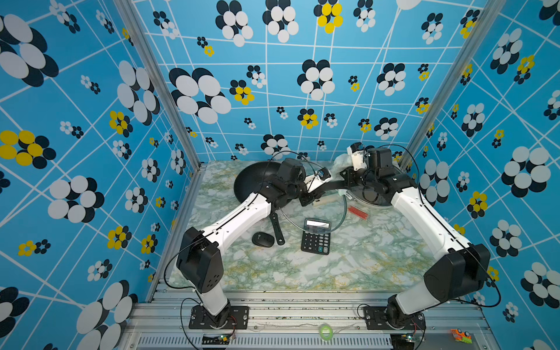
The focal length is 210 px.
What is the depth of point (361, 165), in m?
0.727
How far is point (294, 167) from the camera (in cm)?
61.0
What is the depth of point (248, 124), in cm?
107.5
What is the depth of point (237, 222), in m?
0.509
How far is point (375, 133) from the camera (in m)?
1.112
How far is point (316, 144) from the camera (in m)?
1.174
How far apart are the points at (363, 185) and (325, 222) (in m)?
0.308
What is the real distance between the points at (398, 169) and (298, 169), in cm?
69.2
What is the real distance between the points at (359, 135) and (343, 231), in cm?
50.8
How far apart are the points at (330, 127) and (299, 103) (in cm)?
20.9
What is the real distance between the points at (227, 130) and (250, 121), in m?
0.137
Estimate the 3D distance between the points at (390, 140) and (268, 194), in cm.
86.4
